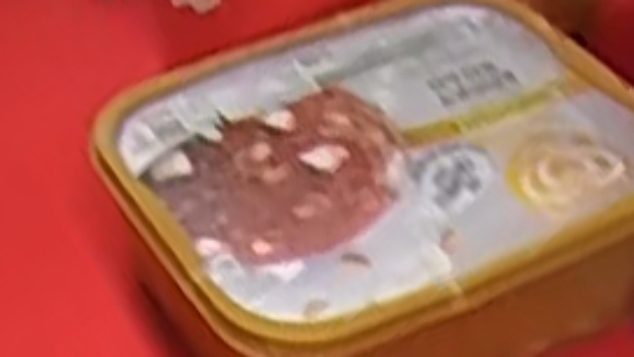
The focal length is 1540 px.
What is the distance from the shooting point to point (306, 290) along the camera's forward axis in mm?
532

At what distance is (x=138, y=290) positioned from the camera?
604 mm

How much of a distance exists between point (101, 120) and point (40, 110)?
66 millimetres

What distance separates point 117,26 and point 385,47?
0.138 meters

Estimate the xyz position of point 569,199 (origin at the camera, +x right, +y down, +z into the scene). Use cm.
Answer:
(9.2, 0.8, 56.9)

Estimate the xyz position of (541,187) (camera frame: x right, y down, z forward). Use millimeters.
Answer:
(82, 3, 569)

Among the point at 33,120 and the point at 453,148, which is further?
the point at 33,120

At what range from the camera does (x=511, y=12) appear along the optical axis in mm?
654

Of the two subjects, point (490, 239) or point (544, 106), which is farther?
point (544, 106)

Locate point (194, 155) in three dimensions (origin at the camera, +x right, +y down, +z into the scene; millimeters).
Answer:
(-47, -9, 588)

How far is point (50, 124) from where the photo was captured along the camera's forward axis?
0.654 metres

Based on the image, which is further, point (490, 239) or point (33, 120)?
point (33, 120)

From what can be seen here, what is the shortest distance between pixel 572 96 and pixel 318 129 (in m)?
0.102

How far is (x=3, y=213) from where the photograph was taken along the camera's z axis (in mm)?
618

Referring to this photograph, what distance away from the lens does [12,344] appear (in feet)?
1.942

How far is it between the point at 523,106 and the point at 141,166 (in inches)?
5.97

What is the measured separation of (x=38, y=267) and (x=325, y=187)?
0.402 feet

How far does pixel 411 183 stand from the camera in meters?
0.570

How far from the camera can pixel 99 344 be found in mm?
593

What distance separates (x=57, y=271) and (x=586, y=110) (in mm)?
217

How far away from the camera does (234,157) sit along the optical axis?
1.917 ft
